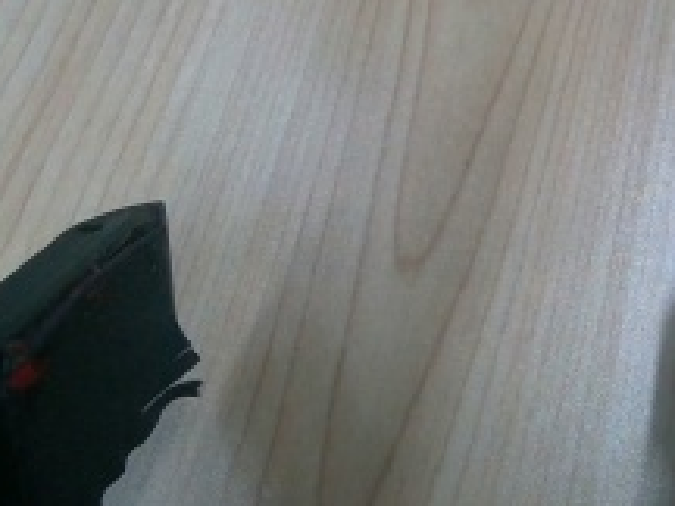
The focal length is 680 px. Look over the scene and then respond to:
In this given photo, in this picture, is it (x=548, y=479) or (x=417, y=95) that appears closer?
(x=548, y=479)

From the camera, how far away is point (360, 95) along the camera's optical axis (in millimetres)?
127

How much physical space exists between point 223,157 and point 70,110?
0.114 feet

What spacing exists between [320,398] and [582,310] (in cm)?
4.4

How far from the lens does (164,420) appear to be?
0.371 ft

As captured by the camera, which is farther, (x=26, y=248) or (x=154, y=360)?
(x=26, y=248)

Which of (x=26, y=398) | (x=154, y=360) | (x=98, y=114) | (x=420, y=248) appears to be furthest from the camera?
(x=98, y=114)

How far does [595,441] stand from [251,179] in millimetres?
73

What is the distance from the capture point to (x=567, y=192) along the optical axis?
0.373ft

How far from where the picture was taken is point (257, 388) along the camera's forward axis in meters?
0.112

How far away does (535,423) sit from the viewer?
0.336 ft

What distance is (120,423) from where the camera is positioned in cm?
8.4

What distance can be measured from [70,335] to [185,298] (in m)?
0.046

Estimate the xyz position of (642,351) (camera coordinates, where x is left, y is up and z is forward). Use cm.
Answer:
(-4.8, -1.5, 10.3)

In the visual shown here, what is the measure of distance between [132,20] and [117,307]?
0.274 feet

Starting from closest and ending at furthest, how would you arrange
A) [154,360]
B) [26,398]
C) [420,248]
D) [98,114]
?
[26,398] → [154,360] → [420,248] → [98,114]

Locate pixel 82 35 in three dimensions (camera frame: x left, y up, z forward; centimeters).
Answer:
(5.3, 4.5, 14.4)

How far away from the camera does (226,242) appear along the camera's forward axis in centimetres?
12.2

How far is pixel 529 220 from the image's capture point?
0.113 metres

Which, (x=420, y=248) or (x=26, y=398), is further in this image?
(x=420, y=248)

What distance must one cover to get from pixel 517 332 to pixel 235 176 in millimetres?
57

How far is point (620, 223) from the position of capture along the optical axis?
110 millimetres

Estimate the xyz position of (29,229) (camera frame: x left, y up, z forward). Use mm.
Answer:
(56, 5, 130)
